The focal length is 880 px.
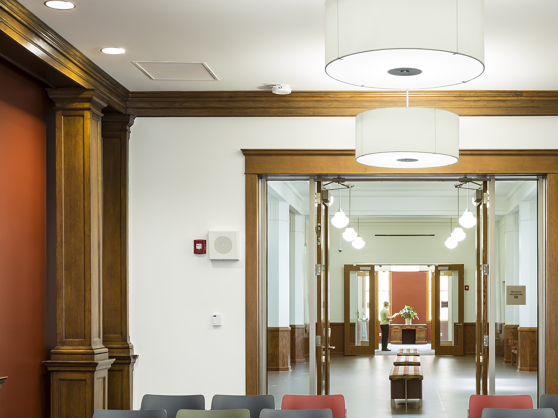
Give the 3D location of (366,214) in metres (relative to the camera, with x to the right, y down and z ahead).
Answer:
(1.98, 0.13, 19.57)

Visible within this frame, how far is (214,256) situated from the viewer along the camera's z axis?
945cm

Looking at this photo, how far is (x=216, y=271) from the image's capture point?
9.45 metres

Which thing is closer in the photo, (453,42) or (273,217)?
(453,42)

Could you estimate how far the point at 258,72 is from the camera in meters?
8.58

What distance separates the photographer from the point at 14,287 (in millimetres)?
7791

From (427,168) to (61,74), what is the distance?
3.29 meters

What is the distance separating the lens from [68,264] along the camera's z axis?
8483 millimetres

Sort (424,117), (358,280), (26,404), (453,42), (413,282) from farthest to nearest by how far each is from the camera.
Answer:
1. (413,282)
2. (358,280)
3. (26,404)
4. (424,117)
5. (453,42)

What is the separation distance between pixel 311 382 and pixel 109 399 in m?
2.10

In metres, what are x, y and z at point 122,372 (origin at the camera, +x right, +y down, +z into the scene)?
(-1.58, 1.69, 9.29)

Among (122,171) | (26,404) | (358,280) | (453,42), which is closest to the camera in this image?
(453,42)

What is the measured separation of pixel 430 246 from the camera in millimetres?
22504

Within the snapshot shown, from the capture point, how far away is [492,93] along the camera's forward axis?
9.05 meters

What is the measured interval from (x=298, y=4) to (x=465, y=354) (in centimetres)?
1625

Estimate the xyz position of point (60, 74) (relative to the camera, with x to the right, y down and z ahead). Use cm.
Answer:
(-187, -116, 804)

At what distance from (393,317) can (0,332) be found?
19158 mm

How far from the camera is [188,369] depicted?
371 inches

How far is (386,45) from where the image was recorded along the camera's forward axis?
4.14 m

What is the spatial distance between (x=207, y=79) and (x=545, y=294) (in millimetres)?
4107

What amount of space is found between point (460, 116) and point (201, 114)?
2.76 metres

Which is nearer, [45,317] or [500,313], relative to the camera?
[45,317]
